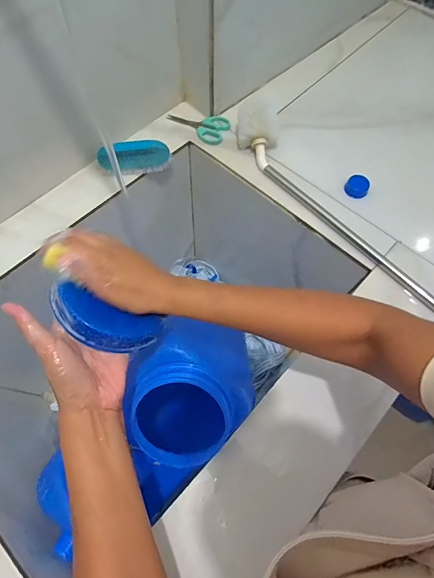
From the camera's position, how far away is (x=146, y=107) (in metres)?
0.655

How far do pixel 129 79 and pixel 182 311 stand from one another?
465mm

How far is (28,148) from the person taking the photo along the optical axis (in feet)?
1.804

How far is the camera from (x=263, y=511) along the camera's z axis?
1.427 feet

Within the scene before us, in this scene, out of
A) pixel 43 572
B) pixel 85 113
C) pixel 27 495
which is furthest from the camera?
pixel 85 113

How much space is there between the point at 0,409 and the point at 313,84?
85.0 centimetres

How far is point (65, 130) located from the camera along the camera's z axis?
56.6 cm

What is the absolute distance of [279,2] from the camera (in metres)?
0.632

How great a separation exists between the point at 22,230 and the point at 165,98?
350 mm

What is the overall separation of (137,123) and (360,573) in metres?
0.694

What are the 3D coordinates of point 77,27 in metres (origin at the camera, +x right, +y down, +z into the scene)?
(-0.201, -0.376, 0.517)

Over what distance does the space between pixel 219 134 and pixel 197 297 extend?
0.426 metres

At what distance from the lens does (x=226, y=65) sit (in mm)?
623

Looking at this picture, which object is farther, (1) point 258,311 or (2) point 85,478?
(1) point 258,311

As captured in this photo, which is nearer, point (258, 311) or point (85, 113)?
point (258, 311)

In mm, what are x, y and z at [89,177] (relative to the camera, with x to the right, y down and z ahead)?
(-219, -192, 619)

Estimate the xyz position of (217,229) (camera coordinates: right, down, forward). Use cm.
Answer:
(0.0, -13.9, 84.2)

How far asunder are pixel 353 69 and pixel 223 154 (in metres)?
0.306

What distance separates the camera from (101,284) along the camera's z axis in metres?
0.347

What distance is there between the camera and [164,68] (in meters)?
0.626

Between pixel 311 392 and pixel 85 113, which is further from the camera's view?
pixel 85 113

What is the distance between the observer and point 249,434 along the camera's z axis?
1.569ft

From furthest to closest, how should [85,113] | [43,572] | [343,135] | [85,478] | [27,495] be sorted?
1. [343,135]
2. [85,113]
3. [27,495]
4. [43,572]
5. [85,478]
